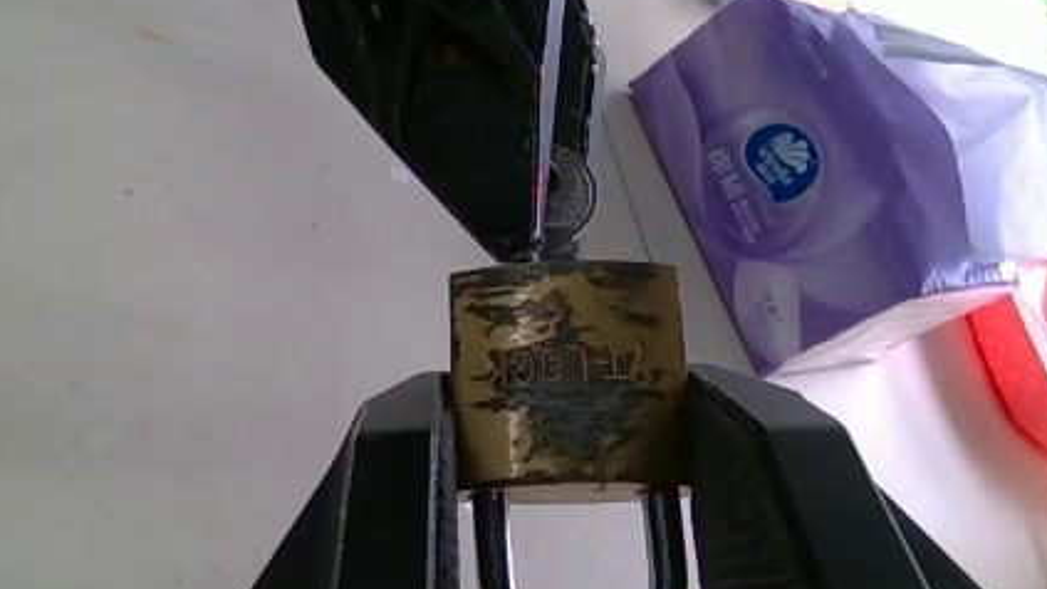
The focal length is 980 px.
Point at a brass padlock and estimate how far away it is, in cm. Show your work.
Pixel: (568, 379)
Edges: (451, 373), (686, 373)
Span in pixels = 686 − 451 = 235 px
Actual span ≈ 2.4 cm
Distance from the camera = focal length × actual span ÷ span in pixels = 980 × 2.4 ÷ 235 = 10.0 cm
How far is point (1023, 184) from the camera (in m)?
0.298
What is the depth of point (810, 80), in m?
0.289
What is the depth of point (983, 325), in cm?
39.1
